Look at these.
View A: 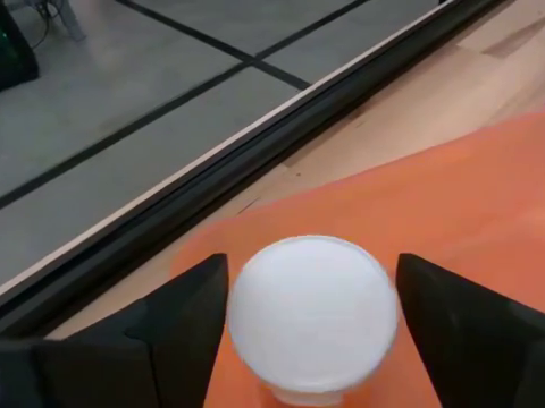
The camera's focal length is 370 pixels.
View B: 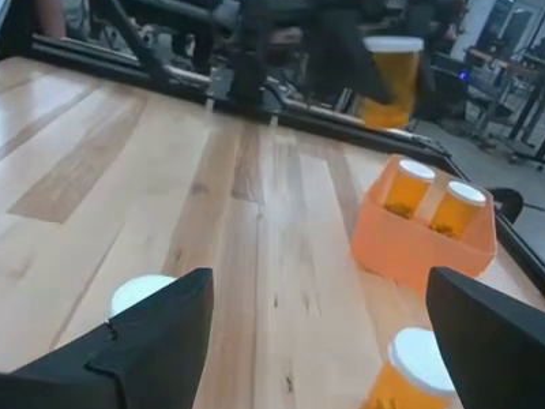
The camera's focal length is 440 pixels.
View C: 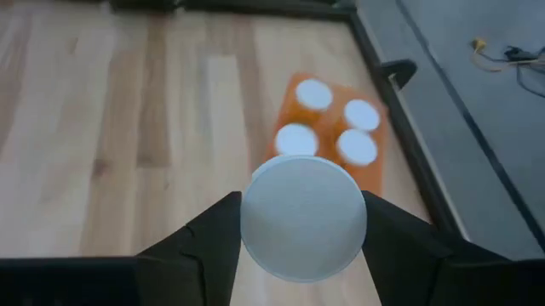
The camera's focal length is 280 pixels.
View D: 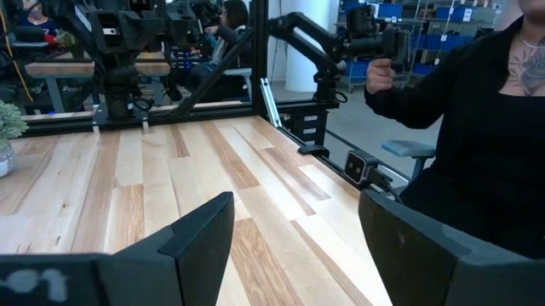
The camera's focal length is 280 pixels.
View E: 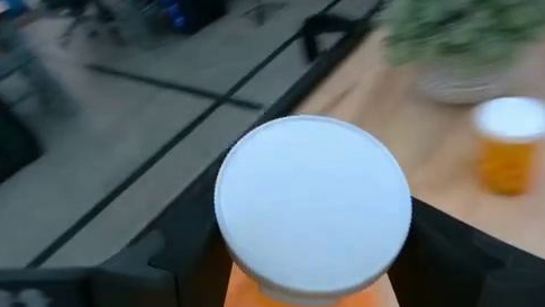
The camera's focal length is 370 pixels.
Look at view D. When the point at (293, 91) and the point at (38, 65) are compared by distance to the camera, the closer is the point at (38, 65).
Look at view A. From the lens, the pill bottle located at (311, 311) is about 9.3 cm away.
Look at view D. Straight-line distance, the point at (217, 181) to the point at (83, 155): 28.7 cm.
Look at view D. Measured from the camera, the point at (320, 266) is 30.8 cm away.
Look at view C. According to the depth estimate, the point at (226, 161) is 34.3 cm from the camera.
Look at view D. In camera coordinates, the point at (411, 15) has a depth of 432.5 cm.
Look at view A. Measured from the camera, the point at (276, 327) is 9.2 cm away.
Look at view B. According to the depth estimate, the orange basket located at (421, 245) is 40.7 cm from the camera.
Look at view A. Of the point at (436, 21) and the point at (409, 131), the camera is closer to the point at (409, 131).
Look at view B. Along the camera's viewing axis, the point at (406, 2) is 35.7 cm out.
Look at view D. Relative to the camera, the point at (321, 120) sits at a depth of 91.1 cm.
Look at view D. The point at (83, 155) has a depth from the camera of 53.1 cm.
